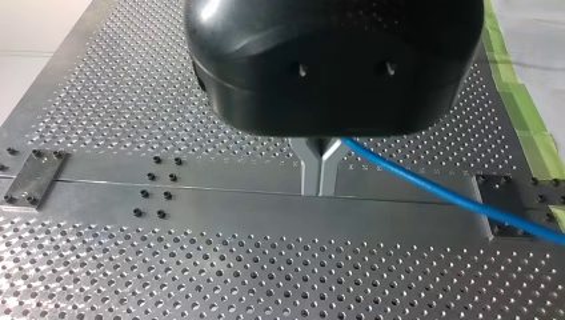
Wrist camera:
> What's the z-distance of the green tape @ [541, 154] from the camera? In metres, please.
Approximately 0.596 meters.
